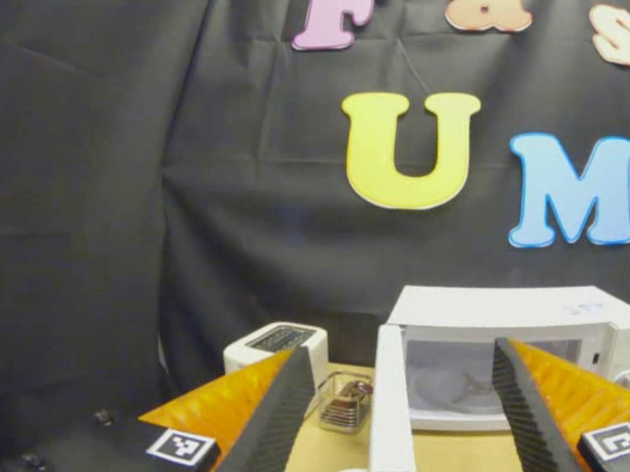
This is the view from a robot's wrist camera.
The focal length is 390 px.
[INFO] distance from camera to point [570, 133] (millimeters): 765
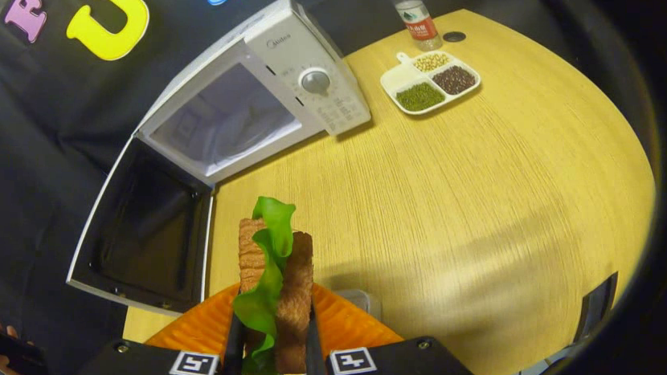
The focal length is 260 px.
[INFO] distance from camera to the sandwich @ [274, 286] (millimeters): 108
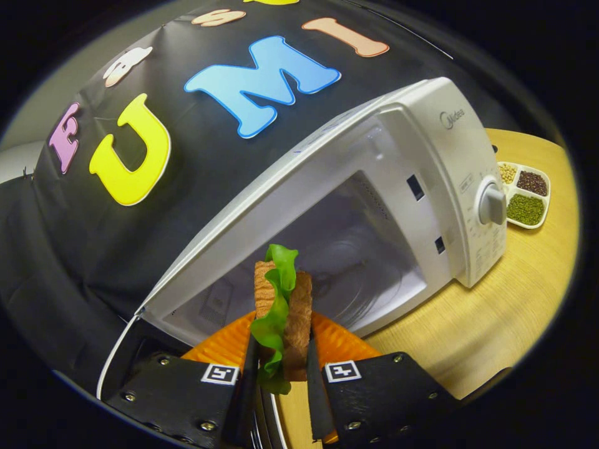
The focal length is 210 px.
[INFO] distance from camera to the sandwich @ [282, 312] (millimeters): 103
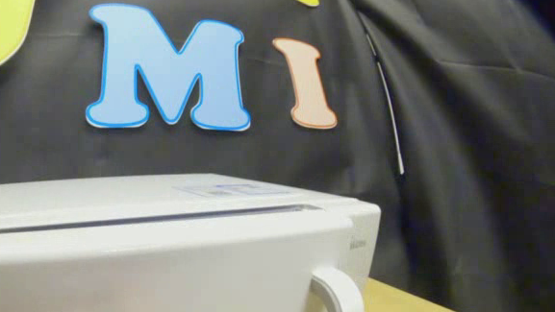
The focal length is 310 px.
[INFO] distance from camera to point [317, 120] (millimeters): 846
